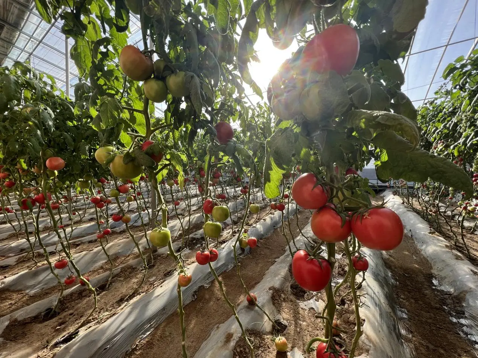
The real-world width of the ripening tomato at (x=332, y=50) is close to eight centimetres.
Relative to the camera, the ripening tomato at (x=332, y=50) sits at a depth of thirty centimetres.
